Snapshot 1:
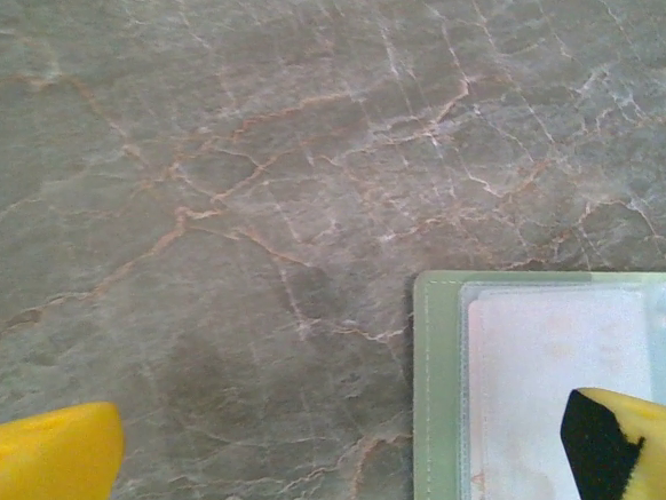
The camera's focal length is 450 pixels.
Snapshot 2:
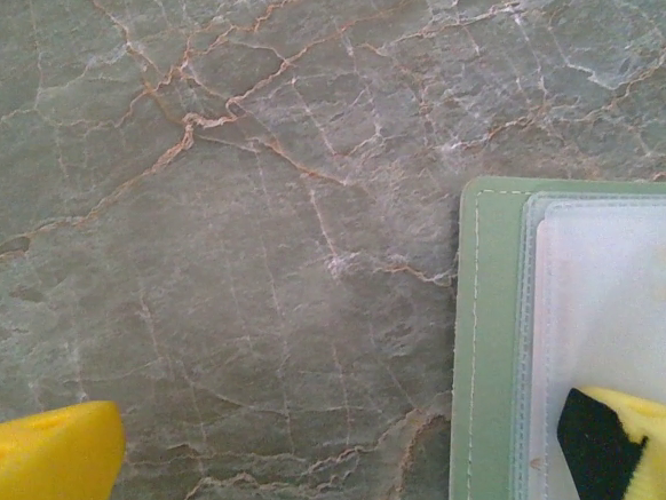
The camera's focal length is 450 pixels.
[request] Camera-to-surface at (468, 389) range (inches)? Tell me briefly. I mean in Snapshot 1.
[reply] Close to 5.4 in.
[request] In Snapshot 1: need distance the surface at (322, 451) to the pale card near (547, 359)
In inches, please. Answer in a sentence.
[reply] That's roughly 2.9 in.
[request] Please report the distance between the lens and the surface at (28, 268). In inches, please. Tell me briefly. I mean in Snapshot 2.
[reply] Approximately 4.7 in.
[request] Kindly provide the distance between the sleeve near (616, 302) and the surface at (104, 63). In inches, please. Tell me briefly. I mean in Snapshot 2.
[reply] Around 5.6 in.
